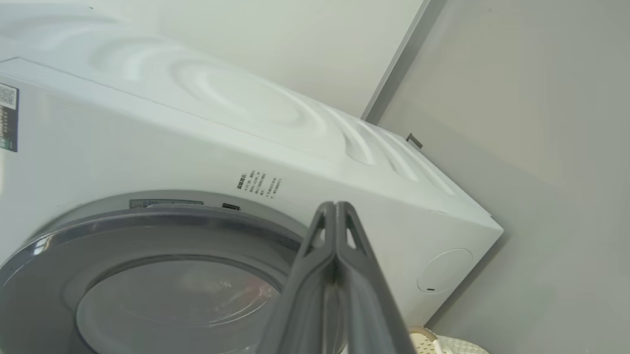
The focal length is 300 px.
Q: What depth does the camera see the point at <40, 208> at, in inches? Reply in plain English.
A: Somewhere near 12.0 inches.
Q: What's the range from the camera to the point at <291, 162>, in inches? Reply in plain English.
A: Estimated at 12.4 inches.
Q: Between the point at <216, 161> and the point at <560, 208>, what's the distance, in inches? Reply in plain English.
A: Around 19.0 inches.
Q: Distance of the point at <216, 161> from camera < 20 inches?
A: yes
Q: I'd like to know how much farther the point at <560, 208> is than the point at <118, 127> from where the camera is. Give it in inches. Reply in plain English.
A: 5.5 inches behind.
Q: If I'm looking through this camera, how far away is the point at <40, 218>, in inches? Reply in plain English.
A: 12.2 inches, roughly.
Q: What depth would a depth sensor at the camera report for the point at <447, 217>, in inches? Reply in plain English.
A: I'd estimate 14.8 inches.
